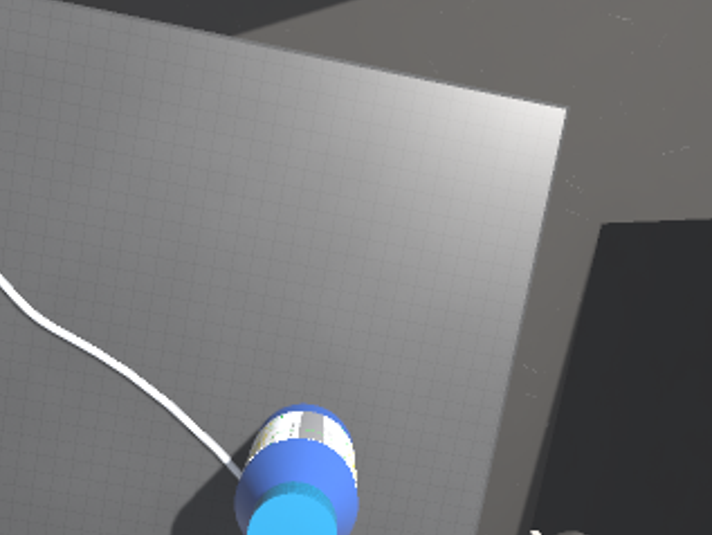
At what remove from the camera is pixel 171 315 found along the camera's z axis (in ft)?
1.150

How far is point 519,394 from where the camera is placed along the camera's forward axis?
1098 millimetres

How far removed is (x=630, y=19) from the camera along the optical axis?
1.082m

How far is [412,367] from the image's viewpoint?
0.355 m

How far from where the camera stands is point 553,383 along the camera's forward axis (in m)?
1.099

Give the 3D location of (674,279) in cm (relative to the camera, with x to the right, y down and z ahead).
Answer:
(33.6, 1.5, 82.3)

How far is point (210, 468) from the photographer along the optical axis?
35.4 cm

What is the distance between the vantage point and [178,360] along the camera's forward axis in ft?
1.153

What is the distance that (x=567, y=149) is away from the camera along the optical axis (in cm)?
108.7

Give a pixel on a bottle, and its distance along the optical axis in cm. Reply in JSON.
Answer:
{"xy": [297, 491], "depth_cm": 25.4}

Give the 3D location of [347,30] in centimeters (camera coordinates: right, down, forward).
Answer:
(-1.2, -30.6, 107.2)
